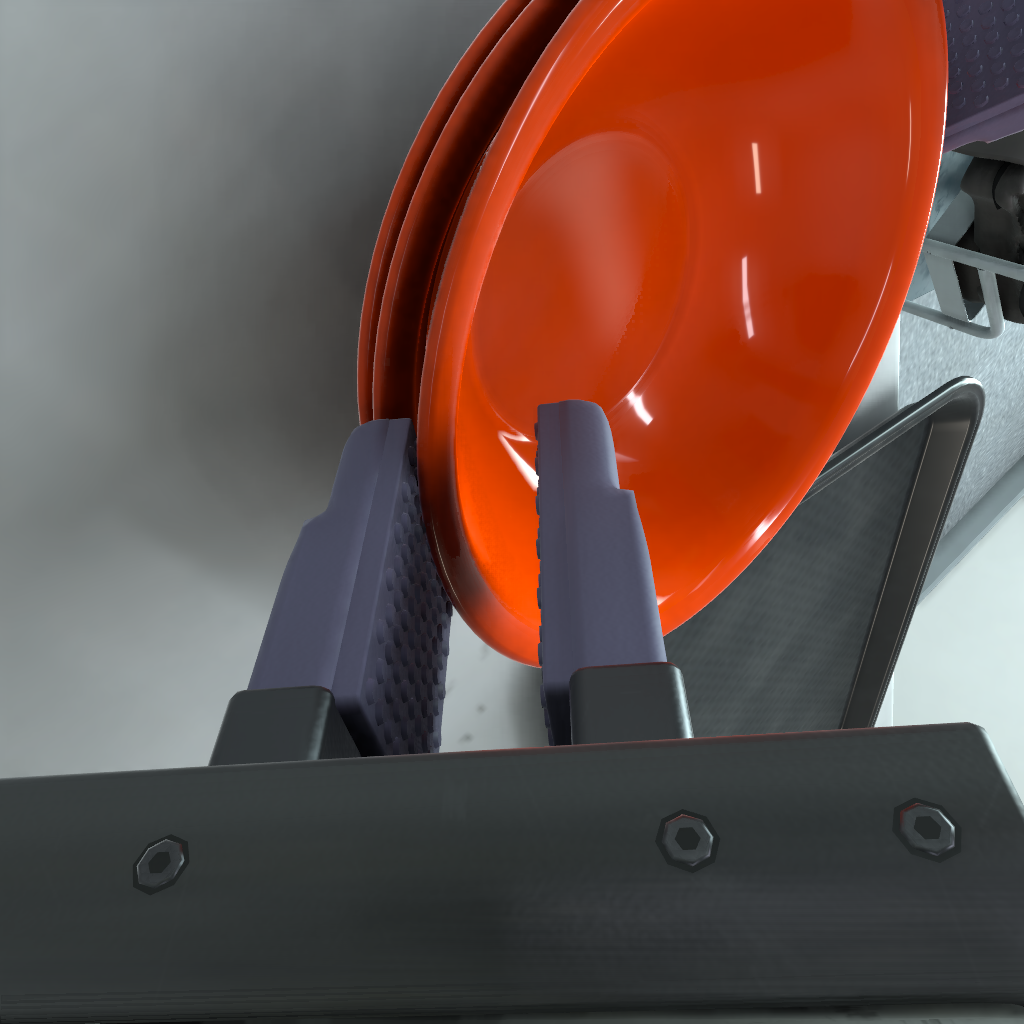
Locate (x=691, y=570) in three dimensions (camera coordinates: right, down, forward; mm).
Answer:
(47, 15, 201)

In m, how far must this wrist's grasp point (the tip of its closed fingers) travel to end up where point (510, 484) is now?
0.049

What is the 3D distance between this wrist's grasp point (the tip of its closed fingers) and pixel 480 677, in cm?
15.1

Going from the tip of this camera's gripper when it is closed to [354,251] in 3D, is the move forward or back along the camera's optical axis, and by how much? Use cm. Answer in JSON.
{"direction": "forward", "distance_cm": 3.1}

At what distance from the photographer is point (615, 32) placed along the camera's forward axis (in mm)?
101

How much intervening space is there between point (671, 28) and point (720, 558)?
4.83 inches

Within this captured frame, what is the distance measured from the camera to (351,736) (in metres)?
0.086

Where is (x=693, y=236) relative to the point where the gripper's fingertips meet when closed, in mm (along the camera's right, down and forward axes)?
(49, -67, 62)

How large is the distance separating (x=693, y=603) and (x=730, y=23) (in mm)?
129

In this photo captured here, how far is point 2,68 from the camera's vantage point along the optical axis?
116 millimetres

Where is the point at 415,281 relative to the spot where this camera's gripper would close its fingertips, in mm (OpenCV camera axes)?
(-11, -33, -15)

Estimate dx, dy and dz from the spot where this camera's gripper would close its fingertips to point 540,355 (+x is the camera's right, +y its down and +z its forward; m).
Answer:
(0.010, -0.034, 0.046)

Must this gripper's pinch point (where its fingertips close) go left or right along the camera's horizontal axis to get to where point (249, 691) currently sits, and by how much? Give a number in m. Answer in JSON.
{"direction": "left", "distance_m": 0.025}

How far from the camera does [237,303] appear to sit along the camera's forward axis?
0.505ft

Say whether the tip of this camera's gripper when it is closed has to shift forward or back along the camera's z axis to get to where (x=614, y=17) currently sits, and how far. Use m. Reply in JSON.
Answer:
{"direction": "back", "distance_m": 0.033}

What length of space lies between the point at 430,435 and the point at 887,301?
0.475ft

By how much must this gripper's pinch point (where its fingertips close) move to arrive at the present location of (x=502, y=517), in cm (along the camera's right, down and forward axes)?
(0.1, 0.4, 4.0)

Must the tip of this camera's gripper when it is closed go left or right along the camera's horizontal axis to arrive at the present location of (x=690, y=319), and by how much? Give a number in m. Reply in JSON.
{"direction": "right", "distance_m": 0.052}

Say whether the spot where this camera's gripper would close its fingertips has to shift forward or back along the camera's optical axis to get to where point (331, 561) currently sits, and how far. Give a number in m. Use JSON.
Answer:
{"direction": "back", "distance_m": 0.035}

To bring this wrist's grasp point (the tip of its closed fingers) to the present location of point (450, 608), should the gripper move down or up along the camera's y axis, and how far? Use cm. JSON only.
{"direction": "down", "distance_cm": 1.9}
